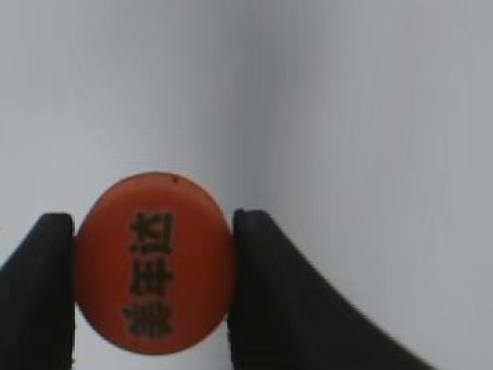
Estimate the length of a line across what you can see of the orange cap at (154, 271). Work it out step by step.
True size ≈ 3.1 cm
Opposite edges: (154, 172), (154, 354)
Apparent size = 354 − 172 = 182 px
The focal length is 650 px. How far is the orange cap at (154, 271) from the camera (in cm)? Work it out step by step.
Distance = focal length × true size / apparent size = 650 × 3.1 / 182 = 11.1 cm
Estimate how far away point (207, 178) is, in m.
0.317
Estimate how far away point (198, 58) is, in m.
0.312
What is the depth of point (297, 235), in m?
0.321
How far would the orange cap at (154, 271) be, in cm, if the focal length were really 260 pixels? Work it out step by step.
Distance = focal length × true size / apparent size = 260 × 3.1 / 182 = 4.4 cm
